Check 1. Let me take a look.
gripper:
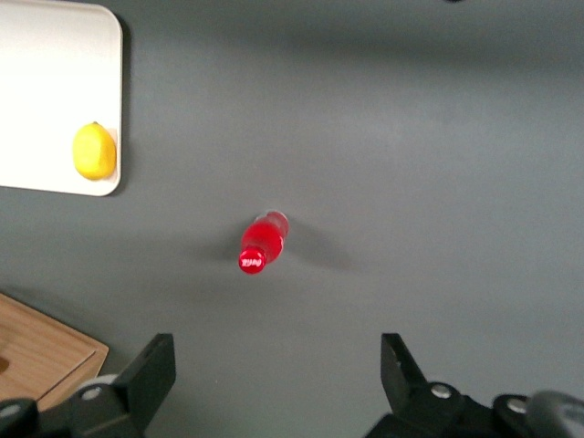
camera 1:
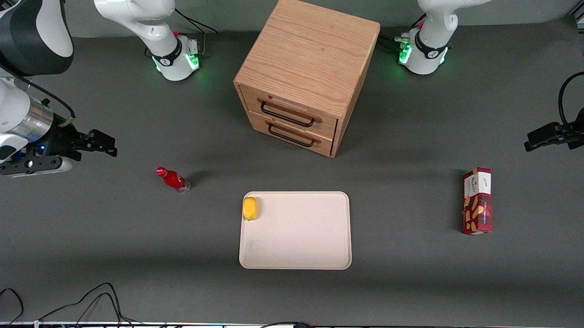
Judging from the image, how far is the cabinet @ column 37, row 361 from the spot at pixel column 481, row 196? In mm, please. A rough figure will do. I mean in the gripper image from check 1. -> Straight line: 694 millimetres.
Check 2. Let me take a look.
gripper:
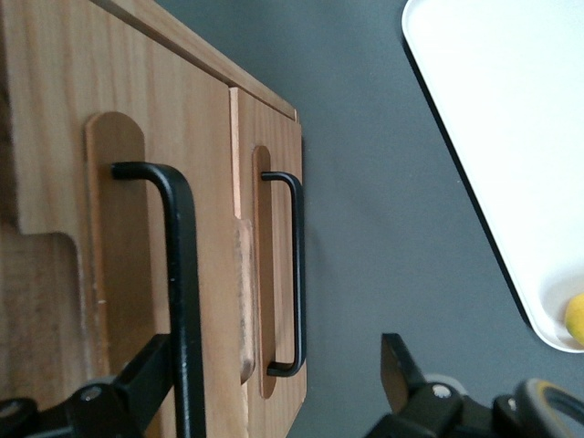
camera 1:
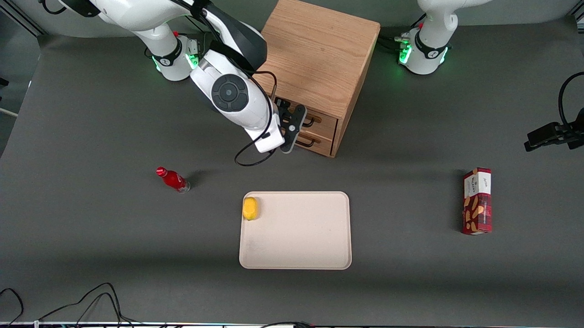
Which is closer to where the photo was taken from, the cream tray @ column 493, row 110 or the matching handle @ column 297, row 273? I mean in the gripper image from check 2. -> That's the matching handle.
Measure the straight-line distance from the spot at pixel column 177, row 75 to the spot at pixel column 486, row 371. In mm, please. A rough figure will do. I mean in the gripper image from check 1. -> My estimate is 682 millimetres.
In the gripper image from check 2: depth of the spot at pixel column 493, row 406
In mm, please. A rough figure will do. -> Somewhere near 93 millimetres.
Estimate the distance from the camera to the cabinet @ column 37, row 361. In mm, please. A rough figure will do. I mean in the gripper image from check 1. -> The cabinet @ column 37, row 361 sits about 497 millimetres away.
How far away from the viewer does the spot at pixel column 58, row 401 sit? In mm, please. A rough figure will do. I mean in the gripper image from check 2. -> Depth: 126 millimetres.
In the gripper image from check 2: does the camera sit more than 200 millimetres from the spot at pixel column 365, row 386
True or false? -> true
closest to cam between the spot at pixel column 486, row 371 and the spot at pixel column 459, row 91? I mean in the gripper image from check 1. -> It's the spot at pixel column 459, row 91.
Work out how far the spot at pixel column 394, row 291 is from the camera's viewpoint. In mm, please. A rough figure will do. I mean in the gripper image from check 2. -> About 390 millimetres from the camera.
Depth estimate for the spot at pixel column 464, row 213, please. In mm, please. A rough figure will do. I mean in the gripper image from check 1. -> It's 537 millimetres away.
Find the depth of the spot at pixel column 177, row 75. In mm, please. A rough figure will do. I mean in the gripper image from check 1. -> Depth: 514 millimetres.
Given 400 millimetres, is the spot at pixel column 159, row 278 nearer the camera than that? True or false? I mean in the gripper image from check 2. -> true
